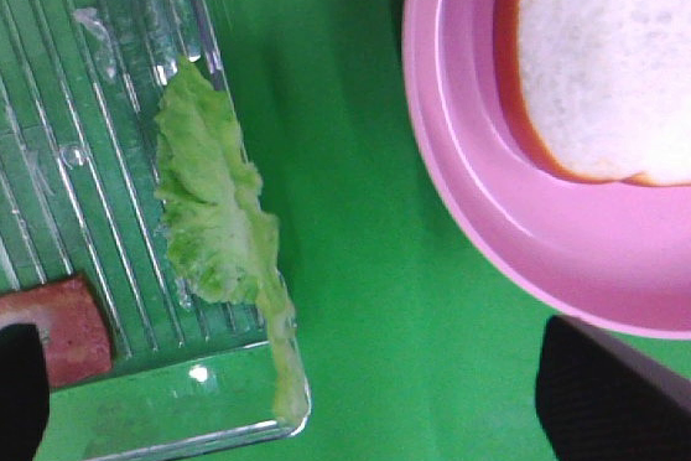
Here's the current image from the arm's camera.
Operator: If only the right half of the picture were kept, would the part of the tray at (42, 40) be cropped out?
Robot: Yes.
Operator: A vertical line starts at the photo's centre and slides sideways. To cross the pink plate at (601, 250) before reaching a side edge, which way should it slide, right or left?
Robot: Right.
